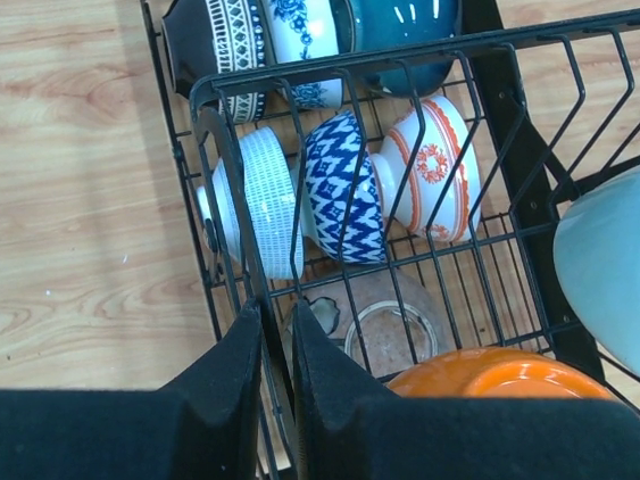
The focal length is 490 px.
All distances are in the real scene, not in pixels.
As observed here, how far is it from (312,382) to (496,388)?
0.095 metres

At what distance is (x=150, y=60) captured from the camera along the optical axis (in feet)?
1.368

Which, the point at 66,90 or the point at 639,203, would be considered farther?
the point at 66,90

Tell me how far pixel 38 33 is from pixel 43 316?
9.39 inches

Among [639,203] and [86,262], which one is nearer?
[639,203]

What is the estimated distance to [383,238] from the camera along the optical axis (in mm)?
321

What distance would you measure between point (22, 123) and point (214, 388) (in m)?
0.398

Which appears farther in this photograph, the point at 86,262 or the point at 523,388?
the point at 86,262

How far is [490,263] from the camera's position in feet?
1.512

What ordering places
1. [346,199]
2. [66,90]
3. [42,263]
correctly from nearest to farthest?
[346,199] < [42,263] < [66,90]

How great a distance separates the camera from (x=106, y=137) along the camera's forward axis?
398mm

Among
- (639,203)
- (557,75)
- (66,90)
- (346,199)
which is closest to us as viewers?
(639,203)

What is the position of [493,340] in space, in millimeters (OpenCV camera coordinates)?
(154, 90, 449)

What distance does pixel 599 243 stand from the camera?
0.208 m

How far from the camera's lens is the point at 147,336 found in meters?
0.381

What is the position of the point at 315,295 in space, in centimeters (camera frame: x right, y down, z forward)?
(-0.4, 3.9, 35.0)

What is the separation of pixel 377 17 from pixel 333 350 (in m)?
0.306

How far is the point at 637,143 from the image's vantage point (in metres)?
0.522

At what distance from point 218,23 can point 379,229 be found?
0.169 meters

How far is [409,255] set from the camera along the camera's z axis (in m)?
0.430

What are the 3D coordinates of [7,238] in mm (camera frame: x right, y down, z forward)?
(-247, -1, 367)

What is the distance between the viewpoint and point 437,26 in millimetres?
349

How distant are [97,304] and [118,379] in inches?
2.43
